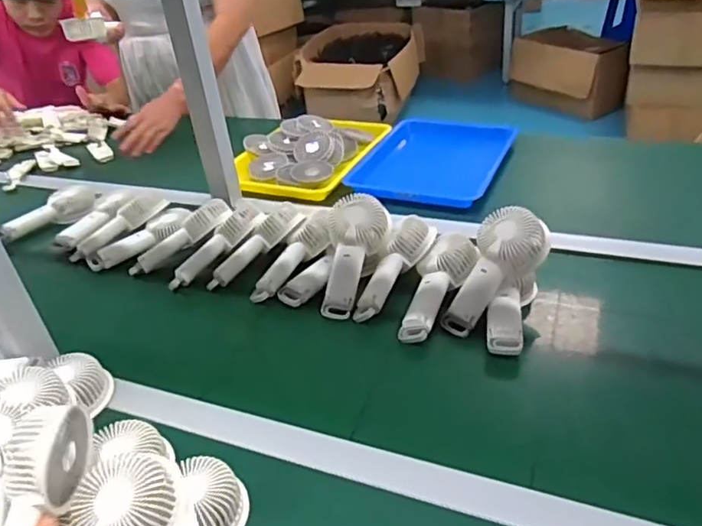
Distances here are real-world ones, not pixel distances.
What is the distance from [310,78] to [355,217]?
7.132 feet

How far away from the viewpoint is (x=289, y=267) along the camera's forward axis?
2.619 feet

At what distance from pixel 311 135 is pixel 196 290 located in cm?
42.8

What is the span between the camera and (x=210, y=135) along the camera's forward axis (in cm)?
93.2

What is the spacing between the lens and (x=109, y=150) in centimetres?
128.1

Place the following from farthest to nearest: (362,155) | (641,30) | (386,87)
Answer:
(386,87)
(641,30)
(362,155)

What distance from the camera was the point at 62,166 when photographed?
1233 millimetres

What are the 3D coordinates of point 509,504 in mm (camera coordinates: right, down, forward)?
(137, 209, 498)

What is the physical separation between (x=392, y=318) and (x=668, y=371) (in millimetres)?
322

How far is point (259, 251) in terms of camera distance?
833 millimetres

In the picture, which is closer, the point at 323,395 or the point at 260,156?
the point at 323,395

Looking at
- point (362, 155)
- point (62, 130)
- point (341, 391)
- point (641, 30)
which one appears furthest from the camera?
point (641, 30)

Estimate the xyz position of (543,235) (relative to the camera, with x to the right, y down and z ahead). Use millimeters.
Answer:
(234, -34, 695)

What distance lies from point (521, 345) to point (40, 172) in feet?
3.490

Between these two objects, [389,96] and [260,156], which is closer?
[260,156]

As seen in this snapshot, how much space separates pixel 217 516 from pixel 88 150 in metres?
1.004

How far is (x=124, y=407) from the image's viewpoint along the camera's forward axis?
64.3cm

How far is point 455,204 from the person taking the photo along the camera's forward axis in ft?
3.078

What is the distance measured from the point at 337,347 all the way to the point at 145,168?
2.648 ft

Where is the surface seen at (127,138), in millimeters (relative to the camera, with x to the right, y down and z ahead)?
(-479, -267, 1220)

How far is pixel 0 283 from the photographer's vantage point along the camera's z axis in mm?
621

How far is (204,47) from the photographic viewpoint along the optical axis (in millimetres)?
860

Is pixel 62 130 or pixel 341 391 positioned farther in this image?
pixel 62 130
